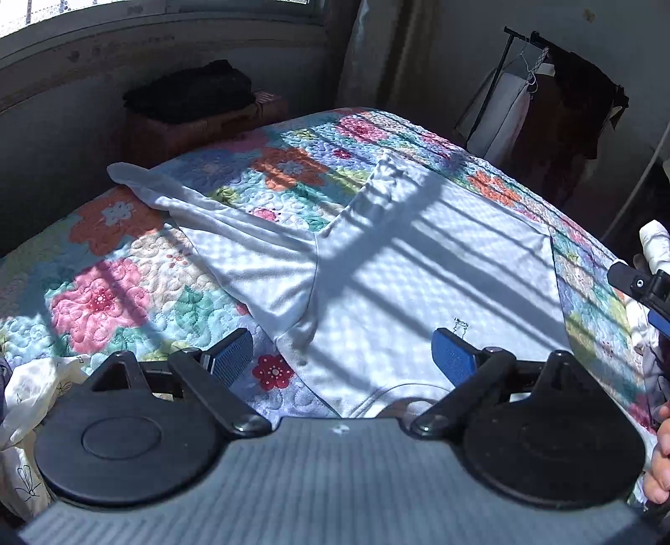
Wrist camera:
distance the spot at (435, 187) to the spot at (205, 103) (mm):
581
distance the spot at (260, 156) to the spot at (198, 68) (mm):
381
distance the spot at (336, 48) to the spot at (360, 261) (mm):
1173
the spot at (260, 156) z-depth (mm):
647
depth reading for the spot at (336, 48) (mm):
1172
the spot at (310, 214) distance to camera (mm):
545
